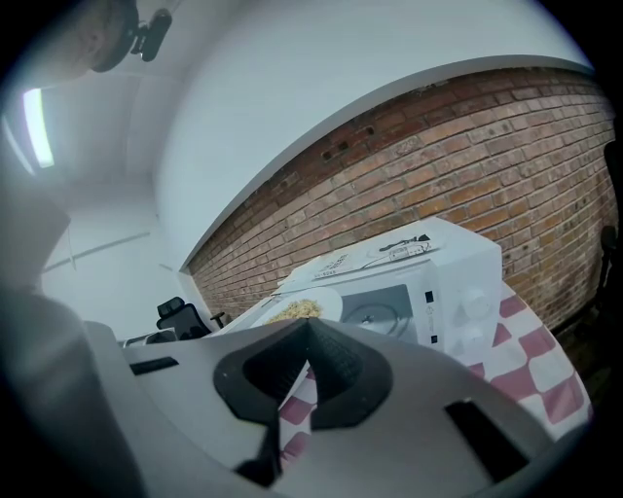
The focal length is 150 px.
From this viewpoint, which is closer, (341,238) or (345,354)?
(345,354)

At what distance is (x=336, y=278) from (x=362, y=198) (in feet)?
1.28

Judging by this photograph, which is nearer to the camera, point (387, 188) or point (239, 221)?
point (387, 188)

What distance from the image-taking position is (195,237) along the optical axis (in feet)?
3.30

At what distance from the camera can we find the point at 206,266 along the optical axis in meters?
1.36

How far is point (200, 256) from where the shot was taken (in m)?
1.39

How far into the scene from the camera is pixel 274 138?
1.579ft

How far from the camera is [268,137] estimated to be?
1.605 ft

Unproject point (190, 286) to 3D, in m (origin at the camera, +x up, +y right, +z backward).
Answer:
(-0.585, -1.743, -1.723)

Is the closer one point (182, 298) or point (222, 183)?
point (222, 183)

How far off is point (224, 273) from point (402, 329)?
53.40 inches

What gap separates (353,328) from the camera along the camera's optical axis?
87 millimetres

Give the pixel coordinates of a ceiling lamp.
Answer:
(38, 126)

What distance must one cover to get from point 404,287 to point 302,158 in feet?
2.07

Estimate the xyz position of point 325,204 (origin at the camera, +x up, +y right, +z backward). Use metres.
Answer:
(0.176, 0.060, -0.614)

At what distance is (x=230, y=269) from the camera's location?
3.707 ft

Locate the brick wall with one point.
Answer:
(468, 175)

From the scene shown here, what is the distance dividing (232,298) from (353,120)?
158.7cm

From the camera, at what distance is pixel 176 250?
4.610 ft
